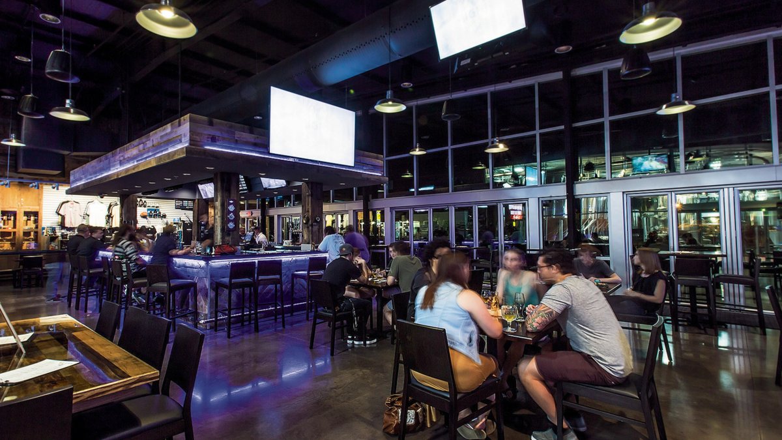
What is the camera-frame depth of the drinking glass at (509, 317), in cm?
289.6
